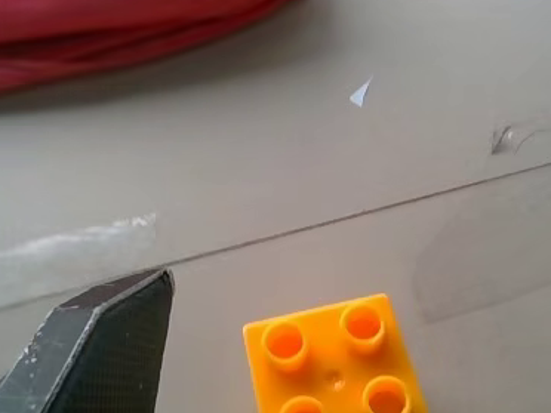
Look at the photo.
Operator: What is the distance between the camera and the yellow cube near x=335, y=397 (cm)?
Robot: 11 centimeters
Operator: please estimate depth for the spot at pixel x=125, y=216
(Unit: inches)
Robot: 8 inches
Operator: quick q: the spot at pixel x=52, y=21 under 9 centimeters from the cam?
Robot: no
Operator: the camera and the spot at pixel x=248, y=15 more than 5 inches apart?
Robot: yes
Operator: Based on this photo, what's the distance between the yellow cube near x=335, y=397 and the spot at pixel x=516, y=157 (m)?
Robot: 0.13 meters
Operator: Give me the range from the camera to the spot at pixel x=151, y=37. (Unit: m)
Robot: 0.24 meters
